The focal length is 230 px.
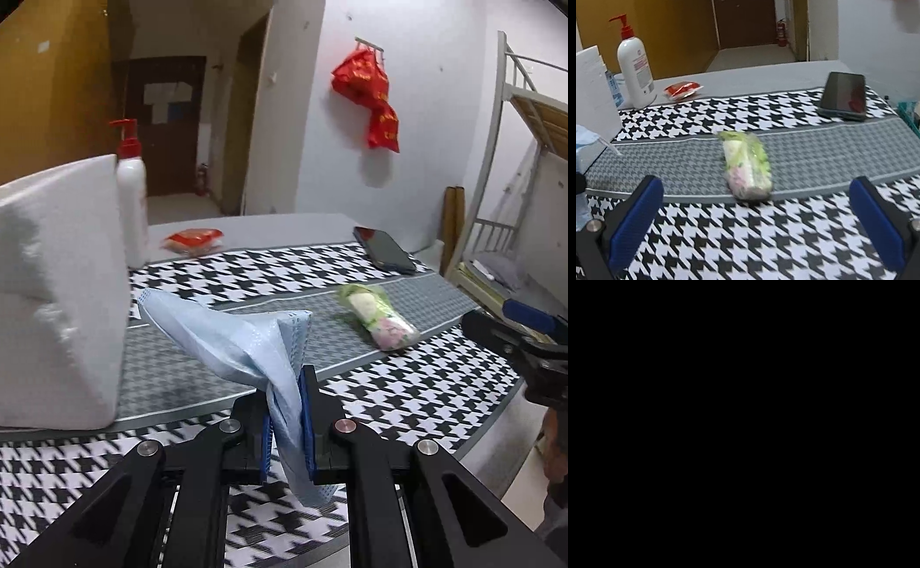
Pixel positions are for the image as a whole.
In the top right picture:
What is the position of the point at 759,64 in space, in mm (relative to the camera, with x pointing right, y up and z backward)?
(154, 1008, -2863)

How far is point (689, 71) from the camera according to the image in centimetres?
229.3

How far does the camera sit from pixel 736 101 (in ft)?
1.324

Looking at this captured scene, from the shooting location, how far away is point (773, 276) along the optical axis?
0.508 feet

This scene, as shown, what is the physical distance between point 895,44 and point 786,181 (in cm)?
140.5

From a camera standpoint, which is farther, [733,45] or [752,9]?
[733,45]

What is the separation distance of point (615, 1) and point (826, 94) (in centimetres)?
154.8

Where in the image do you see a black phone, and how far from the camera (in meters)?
[845,94], 0.347 meters

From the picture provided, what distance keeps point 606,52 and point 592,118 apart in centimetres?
146.6

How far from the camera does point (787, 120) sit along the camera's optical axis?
0.330 m

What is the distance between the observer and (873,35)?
1096mm

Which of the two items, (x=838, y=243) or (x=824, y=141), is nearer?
(x=838, y=243)

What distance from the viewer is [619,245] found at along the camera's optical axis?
67mm

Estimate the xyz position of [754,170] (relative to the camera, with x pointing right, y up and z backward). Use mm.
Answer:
(6, -29, -216)

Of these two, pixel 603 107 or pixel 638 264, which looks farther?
pixel 603 107

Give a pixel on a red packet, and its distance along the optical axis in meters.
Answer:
(682, 89), 0.421 meters

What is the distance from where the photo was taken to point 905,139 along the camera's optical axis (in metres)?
0.252

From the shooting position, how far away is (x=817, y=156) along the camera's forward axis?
0.854 feet

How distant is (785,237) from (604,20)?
1.730 meters
